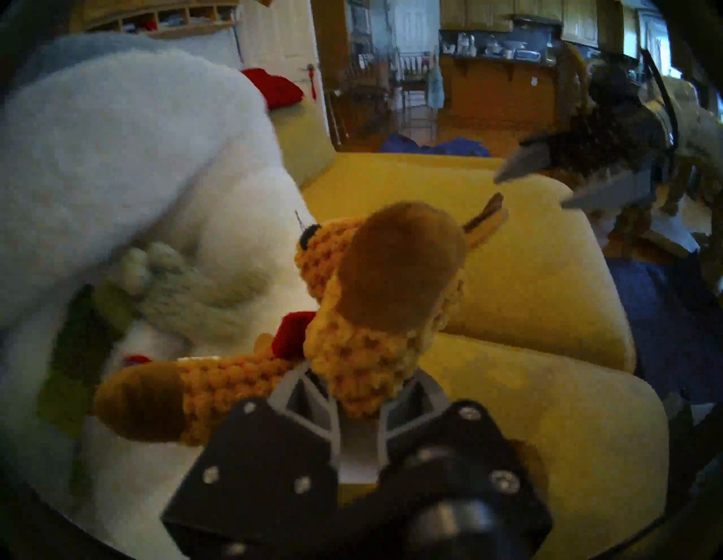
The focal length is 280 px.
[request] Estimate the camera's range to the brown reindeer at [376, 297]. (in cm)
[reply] 8.1
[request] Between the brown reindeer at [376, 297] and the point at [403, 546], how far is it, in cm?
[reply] 5.9
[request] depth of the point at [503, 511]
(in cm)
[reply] 4.6
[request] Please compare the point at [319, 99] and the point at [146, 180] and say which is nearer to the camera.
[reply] point at [146, 180]
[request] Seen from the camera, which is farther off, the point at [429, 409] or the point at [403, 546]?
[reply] point at [429, 409]
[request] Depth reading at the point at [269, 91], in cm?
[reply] 63.4
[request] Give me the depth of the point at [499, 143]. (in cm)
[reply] 303.1
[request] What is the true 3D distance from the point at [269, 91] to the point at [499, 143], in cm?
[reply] 325.4
